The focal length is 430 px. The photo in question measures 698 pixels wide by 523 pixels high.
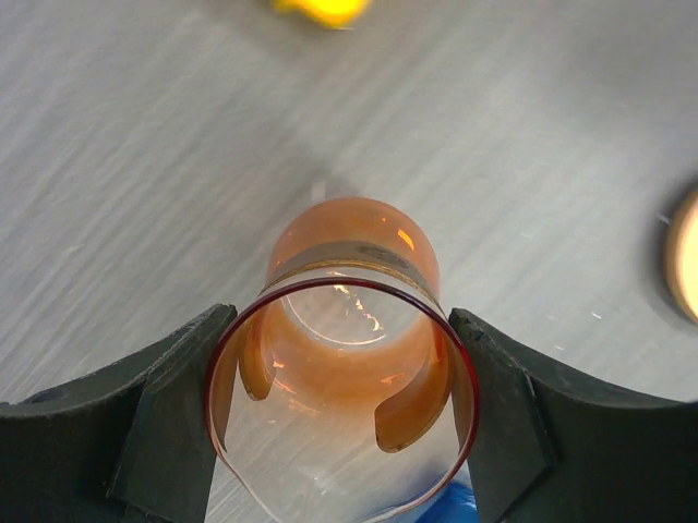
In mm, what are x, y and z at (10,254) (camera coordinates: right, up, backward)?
(-245, 7, -305)

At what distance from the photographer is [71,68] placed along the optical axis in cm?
28.9

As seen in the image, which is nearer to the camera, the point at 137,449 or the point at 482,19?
the point at 137,449

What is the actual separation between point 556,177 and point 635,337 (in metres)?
0.131

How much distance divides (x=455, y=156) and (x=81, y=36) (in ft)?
0.875

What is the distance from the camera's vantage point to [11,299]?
30.9cm

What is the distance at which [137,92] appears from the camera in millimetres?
291

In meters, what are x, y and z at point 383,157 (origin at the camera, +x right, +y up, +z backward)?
(0.023, 0.073, -0.294)

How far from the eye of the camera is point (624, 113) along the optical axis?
289 mm

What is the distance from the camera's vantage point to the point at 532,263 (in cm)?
30.2

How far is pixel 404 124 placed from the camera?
0.291 m

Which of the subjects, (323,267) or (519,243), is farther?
(519,243)

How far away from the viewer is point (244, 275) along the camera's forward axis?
1.001ft

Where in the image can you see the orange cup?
[344,371]

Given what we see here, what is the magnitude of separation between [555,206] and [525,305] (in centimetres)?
7.3

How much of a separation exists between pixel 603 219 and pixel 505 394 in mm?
257

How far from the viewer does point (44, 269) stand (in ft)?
1.004
